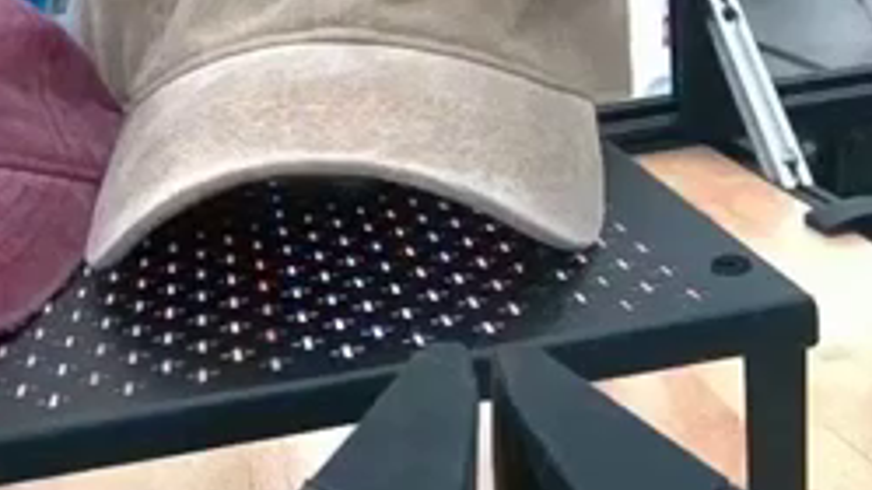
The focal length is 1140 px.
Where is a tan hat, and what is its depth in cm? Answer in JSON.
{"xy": [348, 26], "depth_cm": 31.3}
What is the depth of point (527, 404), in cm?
9.2
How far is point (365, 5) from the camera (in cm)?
31.6
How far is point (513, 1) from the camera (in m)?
0.331
